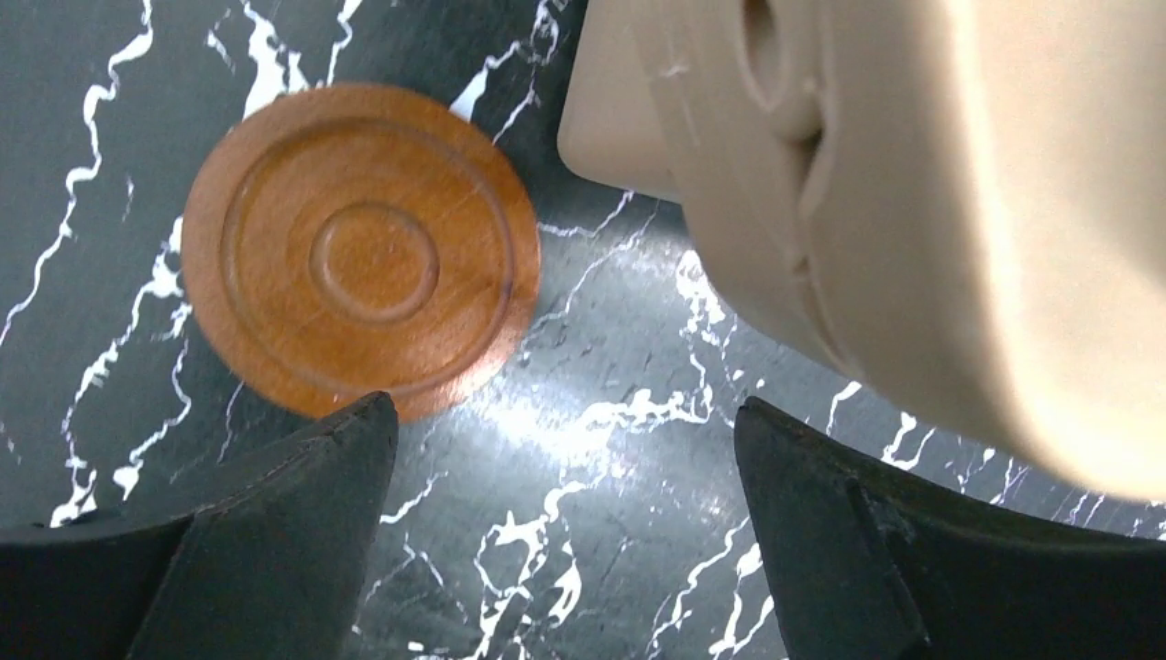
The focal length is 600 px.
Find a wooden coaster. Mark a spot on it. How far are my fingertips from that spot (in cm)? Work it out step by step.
Where the fingertips would meet: pixel (562, 406), depth: about 14.9 cm
Wooden coaster: pixel (362, 233), depth: about 19.0 cm
Forward = object depth - fingertip depth = 19.0 - 14.9 = 4.1 cm
Right of the fingertips: about -6.5 cm
Down from the fingertips: about -5.1 cm
Straight-line distance = sqrt(forward^2 + right^2 + down^2) = sqrt(4.1^2 + (-6.5)^2 + (-5.1)^2) = 9.2 cm
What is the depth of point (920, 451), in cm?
28.0
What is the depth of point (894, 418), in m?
0.271
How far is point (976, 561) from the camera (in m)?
0.061
